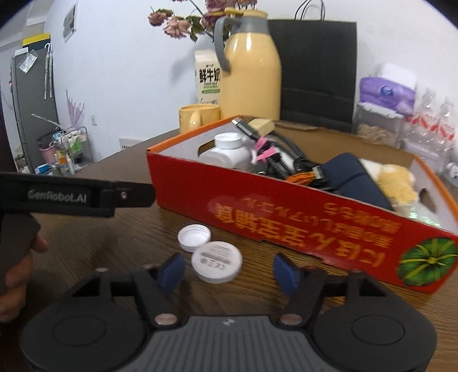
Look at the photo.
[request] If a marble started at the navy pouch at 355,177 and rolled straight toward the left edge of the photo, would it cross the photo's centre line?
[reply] yes
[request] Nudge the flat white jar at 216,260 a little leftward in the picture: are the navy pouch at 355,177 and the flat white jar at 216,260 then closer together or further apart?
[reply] further apart
